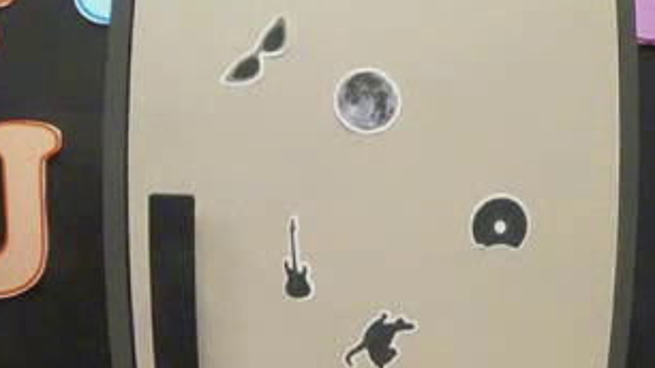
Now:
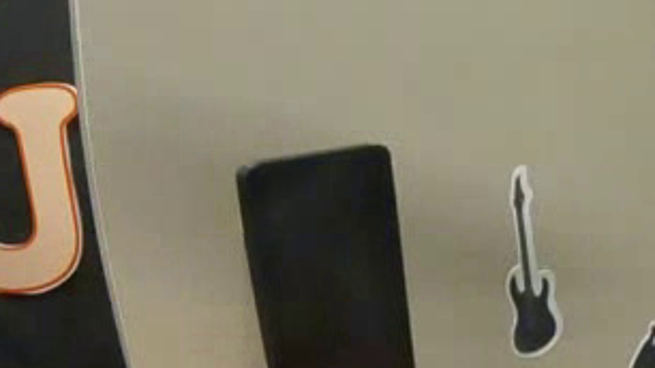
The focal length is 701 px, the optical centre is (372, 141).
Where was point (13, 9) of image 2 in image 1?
[12, 53]
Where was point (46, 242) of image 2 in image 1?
[14, 256]
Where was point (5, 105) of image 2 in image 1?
out of view
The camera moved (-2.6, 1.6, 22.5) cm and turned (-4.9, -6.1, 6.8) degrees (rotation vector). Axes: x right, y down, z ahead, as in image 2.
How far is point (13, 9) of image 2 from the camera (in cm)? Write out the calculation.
In image 1: (12, 53)
Lens distortion: too large to triangulate
Estimated depth ≈ 74.5 cm
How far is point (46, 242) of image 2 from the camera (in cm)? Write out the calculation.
In image 1: (14, 256)
Lens distortion: too large to triangulate
Estimated depth ≈ 74.9 cm
